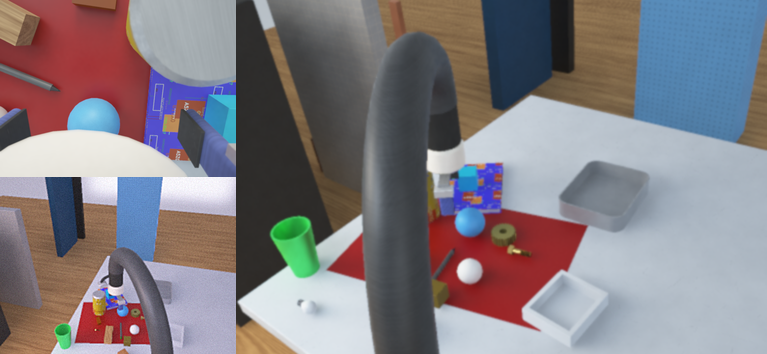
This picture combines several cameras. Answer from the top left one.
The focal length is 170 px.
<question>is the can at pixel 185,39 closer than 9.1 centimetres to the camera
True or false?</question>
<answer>True.</answer>
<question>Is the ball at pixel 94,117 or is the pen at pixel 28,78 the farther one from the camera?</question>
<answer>That would be the pen.</answer>
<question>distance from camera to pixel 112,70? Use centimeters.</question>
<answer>I'd estimate 19.4 centimetres.</answer>
